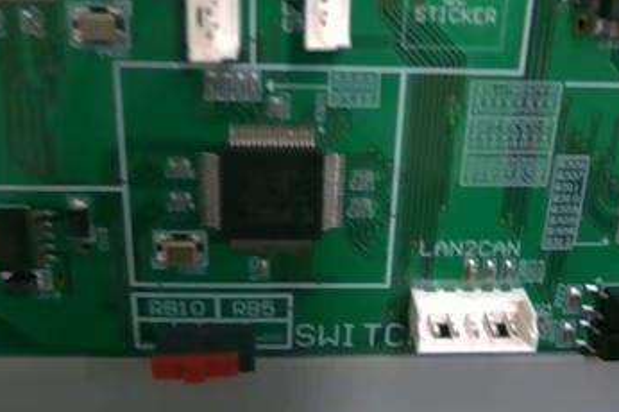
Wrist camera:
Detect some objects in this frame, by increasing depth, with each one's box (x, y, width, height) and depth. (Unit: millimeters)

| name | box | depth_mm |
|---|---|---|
| black microchip | [220, 145, 104, 97] | 68 |
| black microchip | [66, 202, 27, 40] | 68 |
| white connector | [410, 288, 128, 67] | 73 |

